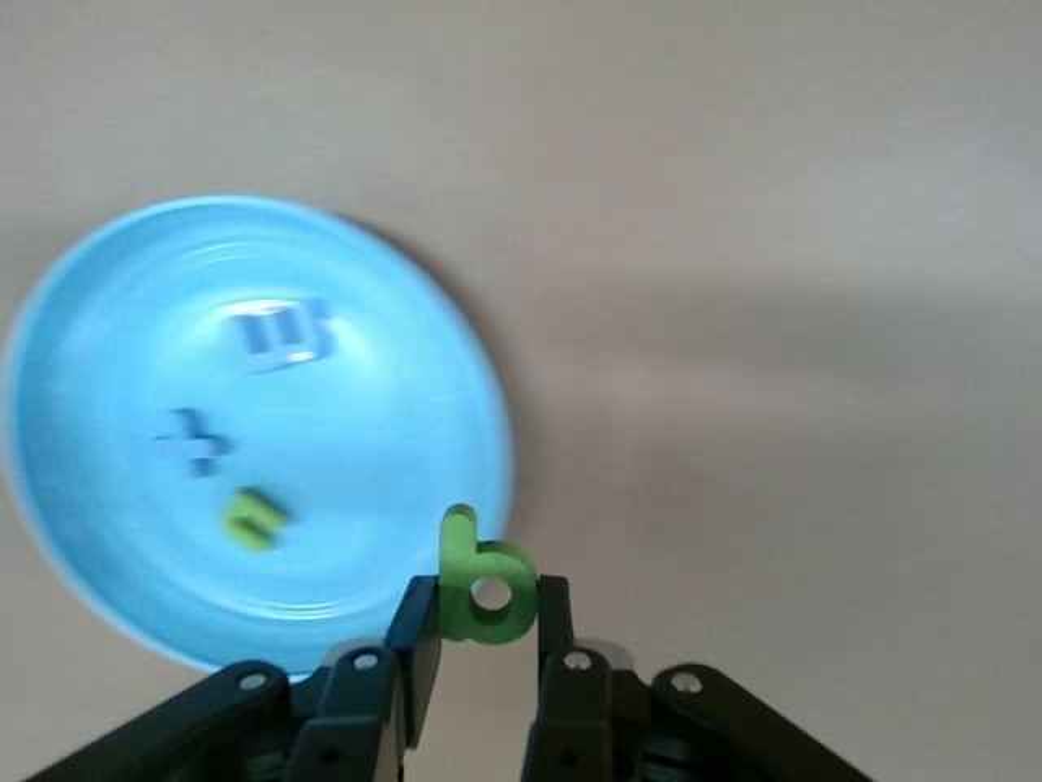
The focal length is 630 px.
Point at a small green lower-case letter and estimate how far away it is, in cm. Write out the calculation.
Pixel: (468, 561)
Opposite edges: (440, 574), (536, 574)
Span in pixels = 536 − 440 = 96 px
Physical span ≈ 2.2 cm
Depth = focal length × physical span ÷ span in pixels = 630 × 2.2 ÷ 96 = 14.4 cm
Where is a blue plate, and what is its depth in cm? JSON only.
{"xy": [254, 408], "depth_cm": 26.4}
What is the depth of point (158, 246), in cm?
24.1
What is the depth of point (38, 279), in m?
0.26
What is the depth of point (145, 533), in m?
0.28
